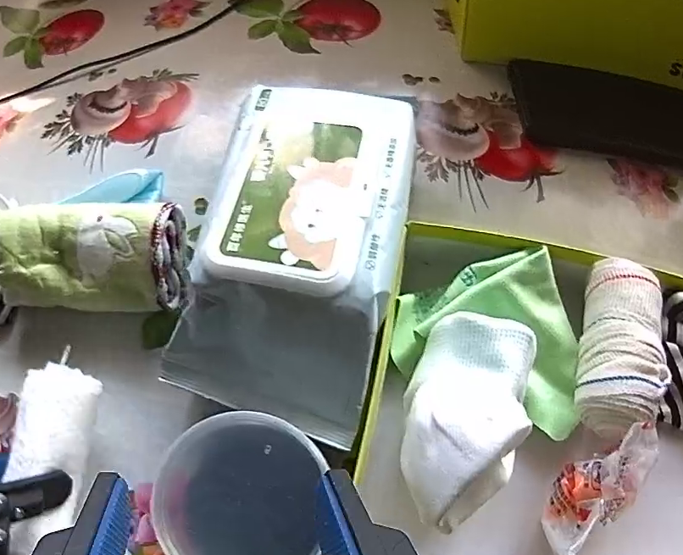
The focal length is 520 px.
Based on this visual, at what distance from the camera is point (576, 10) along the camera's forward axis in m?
0.294

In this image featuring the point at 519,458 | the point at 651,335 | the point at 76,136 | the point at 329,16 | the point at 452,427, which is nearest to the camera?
the point at 452,427

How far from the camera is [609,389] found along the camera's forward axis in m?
0.200

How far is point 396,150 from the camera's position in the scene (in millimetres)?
241

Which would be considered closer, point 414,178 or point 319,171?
point 319,171

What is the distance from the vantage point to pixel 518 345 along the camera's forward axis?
0.205 meters

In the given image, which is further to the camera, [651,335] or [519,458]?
[519,458]

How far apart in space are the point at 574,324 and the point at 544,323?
2.5 cm

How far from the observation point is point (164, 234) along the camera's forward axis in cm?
24.9

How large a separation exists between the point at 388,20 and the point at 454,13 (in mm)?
53

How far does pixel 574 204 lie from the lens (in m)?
0.296

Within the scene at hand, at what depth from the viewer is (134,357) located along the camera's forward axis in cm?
26.3

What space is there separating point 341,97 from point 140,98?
0.178 m

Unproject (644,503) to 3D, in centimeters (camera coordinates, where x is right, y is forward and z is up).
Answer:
(16.2, 21.6, -10.4)

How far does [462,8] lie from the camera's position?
0.321m

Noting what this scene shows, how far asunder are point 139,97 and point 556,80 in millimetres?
301

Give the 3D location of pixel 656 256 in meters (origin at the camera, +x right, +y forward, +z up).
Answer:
(0.196, 0.280, 0.020)

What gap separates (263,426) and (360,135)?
0.453ft

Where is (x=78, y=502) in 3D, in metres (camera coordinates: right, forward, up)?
(-0.136, 0.230, -0.118)

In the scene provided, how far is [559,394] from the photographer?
0.234 metres

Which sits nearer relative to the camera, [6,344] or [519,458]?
[519,458]

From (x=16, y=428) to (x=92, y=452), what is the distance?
4.6 cm

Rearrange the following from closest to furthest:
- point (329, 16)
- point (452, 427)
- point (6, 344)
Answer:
point (452, 427)
point (6, 344)
point (329, 16)
